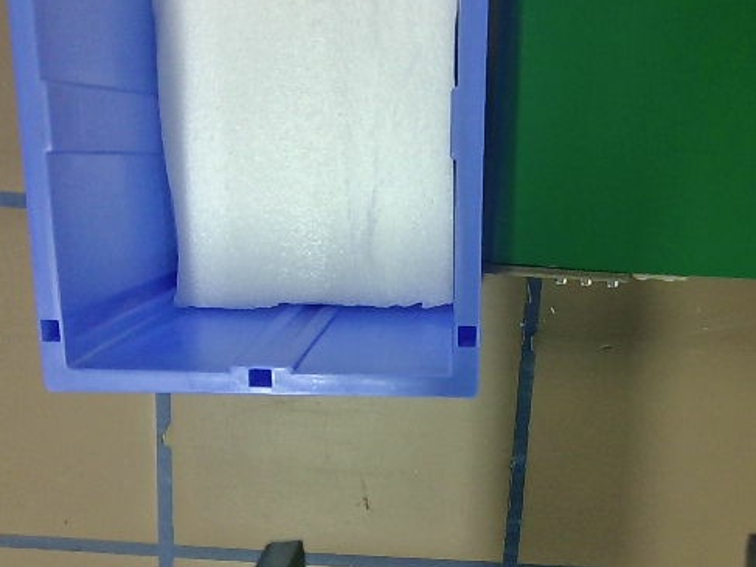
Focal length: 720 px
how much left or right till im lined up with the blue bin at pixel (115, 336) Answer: left by 19.3 cm
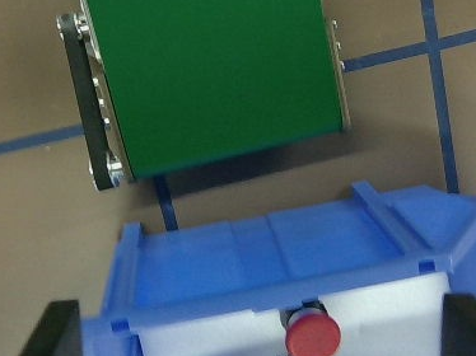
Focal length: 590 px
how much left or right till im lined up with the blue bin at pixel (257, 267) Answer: right by 1.7 cm
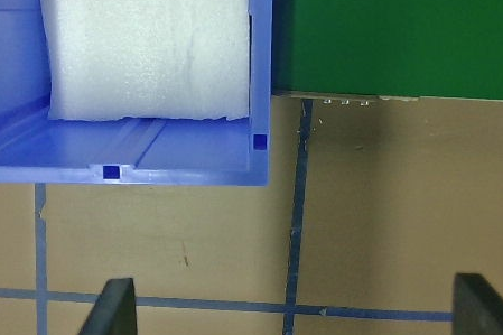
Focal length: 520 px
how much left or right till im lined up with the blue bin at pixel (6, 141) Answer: left by 18.7 cm
